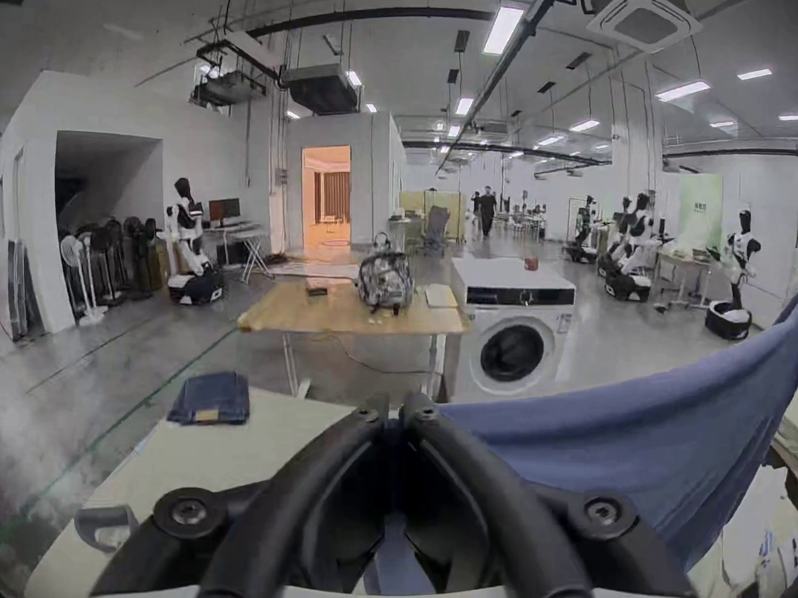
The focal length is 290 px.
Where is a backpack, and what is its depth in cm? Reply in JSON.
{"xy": [384, 282], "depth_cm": 128.1}
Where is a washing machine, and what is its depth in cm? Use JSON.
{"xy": [515, 342], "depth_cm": 137.1}
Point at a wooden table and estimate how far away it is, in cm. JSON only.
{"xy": [350, 318], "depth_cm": 121.1}
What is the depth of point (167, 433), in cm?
60.3
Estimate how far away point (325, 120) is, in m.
5.795
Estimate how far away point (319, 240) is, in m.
6.978
